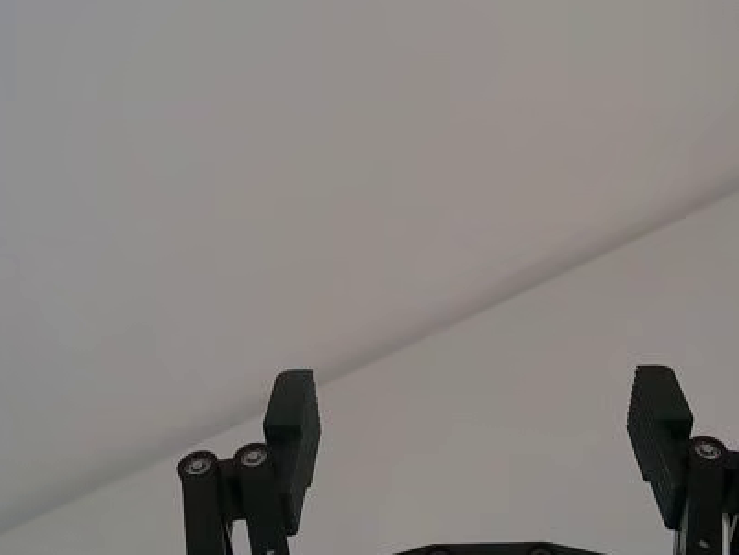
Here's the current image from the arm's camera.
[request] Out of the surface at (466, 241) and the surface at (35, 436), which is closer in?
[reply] The surface at (35, 436) is closest.
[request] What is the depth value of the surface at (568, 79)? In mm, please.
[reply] The depth is 425 mm.
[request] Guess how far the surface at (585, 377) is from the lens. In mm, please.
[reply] Somewhere near 348 mm.
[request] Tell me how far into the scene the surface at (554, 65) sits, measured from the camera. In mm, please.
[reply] Maybe 417 mm.
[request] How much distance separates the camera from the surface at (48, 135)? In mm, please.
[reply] About 310 mm.
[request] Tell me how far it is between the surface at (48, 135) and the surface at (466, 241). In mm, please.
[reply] Straight line: 225 mm.
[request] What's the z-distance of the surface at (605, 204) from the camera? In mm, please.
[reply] Close to 473 mm.
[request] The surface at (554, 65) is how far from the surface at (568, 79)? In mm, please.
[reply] Around 15 mm.
